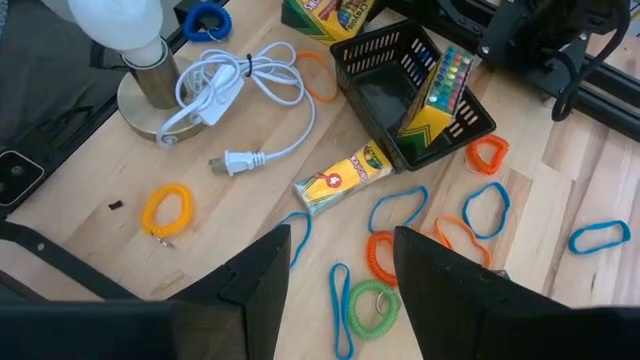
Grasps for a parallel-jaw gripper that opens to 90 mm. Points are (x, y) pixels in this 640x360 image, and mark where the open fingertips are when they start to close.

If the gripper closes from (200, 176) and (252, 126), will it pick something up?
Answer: No

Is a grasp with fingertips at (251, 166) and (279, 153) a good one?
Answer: No

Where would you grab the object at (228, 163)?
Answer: [[259, 146], [272, 174]]

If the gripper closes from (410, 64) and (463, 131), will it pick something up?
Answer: Yes

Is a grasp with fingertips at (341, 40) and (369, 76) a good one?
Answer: Yes

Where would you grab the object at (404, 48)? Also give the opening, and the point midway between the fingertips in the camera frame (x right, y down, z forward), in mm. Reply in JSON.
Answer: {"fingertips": [[405, 92], [471, 84]], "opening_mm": 71, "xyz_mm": [116, -90, 310]}

